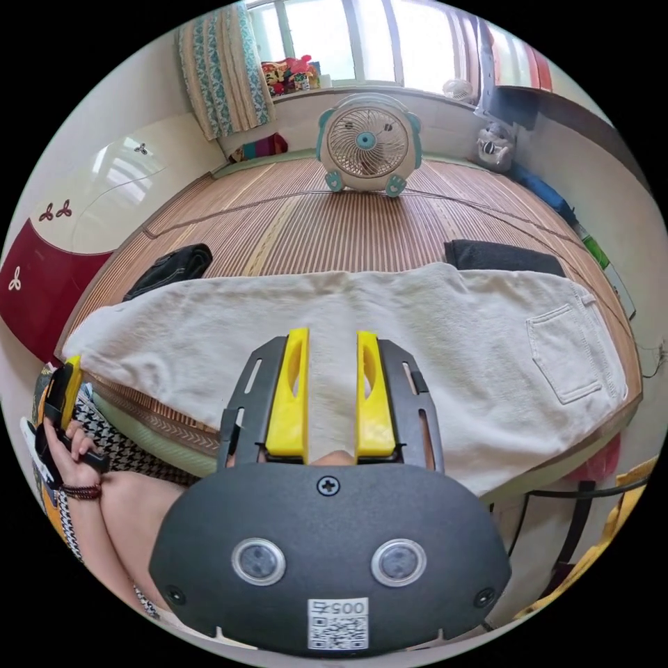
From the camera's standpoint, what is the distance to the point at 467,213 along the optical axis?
406 millimetres

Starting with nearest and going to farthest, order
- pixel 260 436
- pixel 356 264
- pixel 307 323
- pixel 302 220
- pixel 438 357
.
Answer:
pixel 260 436 → pixel 438 357 → pixel 307 323 → pixel 356 264 → pixel 302 220

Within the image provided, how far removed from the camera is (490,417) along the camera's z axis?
0.159m

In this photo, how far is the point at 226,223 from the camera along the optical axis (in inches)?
19.18

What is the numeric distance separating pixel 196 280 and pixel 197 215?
60.6 cm

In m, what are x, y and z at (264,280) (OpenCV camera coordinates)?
(-0.116, -0.094, 0.297)

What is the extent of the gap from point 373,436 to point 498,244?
1.420 feet

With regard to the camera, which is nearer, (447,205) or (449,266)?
(449,266)

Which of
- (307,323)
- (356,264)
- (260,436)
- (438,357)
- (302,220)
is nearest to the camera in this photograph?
(260,436)

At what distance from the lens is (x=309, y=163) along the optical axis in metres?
0.756

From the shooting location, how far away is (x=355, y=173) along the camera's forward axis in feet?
1.414

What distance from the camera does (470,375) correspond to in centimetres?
18.8

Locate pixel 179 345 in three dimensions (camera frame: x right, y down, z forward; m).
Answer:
(-0.258, 0.013, 0.261)

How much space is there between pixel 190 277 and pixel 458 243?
0.534m

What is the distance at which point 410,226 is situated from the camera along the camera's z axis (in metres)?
0.381

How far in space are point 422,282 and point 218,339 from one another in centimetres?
30.7

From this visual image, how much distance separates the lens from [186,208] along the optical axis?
68.7 cm

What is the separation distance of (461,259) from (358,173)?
0.390 metres

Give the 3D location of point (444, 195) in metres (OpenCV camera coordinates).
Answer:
(0.352, -0.461, 0.475)

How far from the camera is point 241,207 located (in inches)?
21.23

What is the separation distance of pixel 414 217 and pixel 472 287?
10.73 inches

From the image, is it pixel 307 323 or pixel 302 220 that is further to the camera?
pixel 302 220
